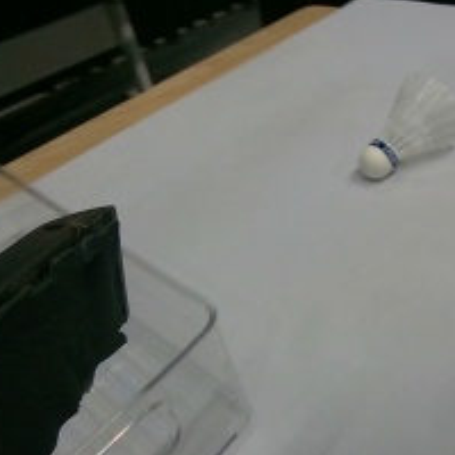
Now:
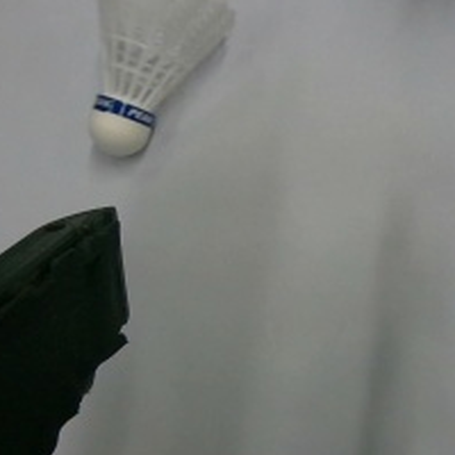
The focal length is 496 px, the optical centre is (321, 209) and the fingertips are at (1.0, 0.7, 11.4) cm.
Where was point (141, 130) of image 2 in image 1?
[389, 165]
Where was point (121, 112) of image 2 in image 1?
[383, 149]
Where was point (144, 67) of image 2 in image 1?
[406, 130]
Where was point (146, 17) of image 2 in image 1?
[419, 106]
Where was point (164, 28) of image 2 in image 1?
[426, 115]
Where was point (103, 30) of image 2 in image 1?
[393, 110]
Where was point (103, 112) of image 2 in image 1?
[373, 147]
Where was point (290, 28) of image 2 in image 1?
out of view
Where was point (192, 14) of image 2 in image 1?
[443, 115]
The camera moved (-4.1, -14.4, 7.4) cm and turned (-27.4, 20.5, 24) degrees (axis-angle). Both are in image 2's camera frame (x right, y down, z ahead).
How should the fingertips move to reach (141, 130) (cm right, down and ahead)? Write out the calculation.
Match in image 1: (389, 165)
Lens distortion: small
Without the rotation = (389, 165) rotated by (27.4, -20.5, -24) degrees = (119, -95)
Disparity in y = -95 - 130 = -225 px
Pixels from centre = -95 - 209 = -304 px
Depth = (focal length * move down - pixels from centre * move ahead) / disparity = (496 * (-14.4) - (-304) * 7.4) / (-225) = (-7142.4 - (-2249.6)) / (-225) = -4892.8 / (-225) = 21.7 cm
Right of the camera = (x - centre x) * depth / focal length = (141 - 321) * 21.7 / 496 = -7.9 cm
Down from the camera = (y - centre y) * depth / focal length = (130 - 209) * 21.7 / 496 = -3.5 cm
Offset = (right, down, depth) - fingertips = (-7.9, -3.5, 21.7) - (1.0, 0.7, 11.4) = (-8.9, -4.2, 10.3) cm
Between the fingers? no
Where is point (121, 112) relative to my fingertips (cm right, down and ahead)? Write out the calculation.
Match in image 1: (383, 149)
Lens distortion: small
Without the rotation = (383, 149) rotated by (27.4, -20.5, -24) degrees = (102, -115)
Disparity in y = -115 - 112 = -227 px
Pixels from centre = -115 - 209 = -324 px
Depth = (focal length * move down - pixels from centre * move ahead) / disparity = (496 * (-14.4) - (-324) * 7.4) / (-227) = (-7142.4 - (-2397.6)) / (-227) = -4744.8 / (-227) = 20.9 cm
Right of the camera = (x - centre x) * depth / focal length = (121 - 321) * 20.9 / 496 = -8.4 cm
Down from the camera = (y - centre y) * depth / focal length = (112 - 209) * 20.9 / 496 = -4.1 cm
Offset = (right, down, depth) - fingertips = (-8.4, -4.1, 20.9) - (1.0, 0.7, 11.4) = (-9.4, -4.8, 9.5) cm
Between the fingers? no
